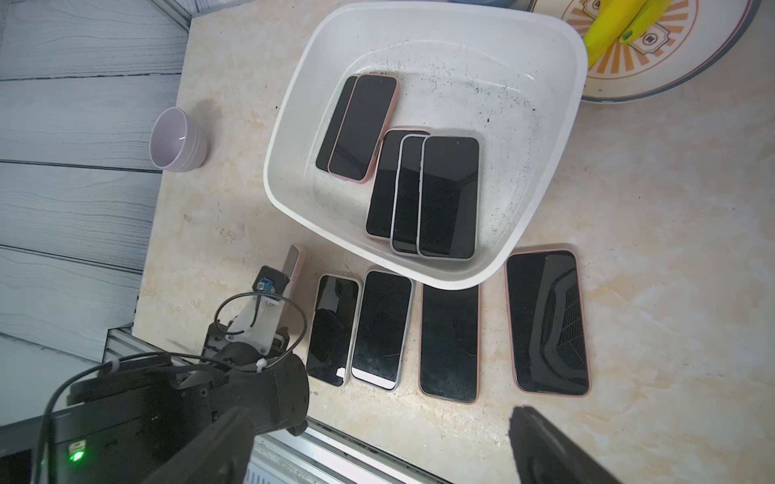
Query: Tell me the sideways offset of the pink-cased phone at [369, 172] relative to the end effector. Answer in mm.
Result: left 23mm
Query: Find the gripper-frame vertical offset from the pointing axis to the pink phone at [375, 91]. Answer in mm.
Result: up 109mm
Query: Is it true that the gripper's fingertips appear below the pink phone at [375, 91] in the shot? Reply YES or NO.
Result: YES
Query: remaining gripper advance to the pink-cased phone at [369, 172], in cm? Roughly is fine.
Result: 35cm
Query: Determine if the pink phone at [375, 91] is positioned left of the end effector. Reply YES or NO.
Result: YES
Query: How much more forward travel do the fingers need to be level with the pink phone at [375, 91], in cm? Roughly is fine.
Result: 40cm
